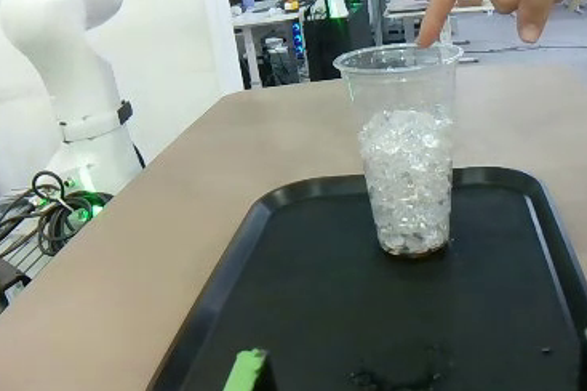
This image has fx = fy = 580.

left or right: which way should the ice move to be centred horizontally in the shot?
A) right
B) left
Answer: B)
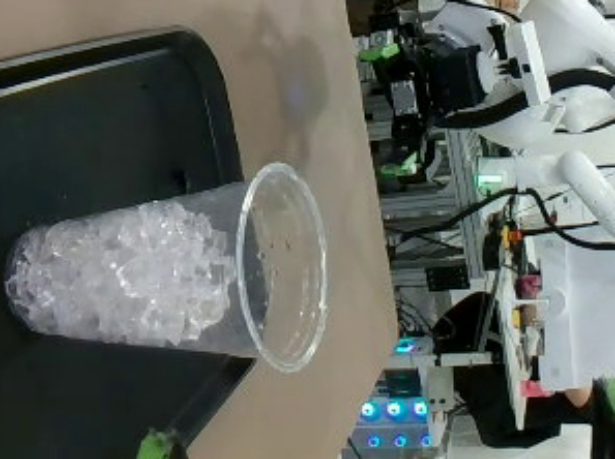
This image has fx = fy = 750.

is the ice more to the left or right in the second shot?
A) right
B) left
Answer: B)
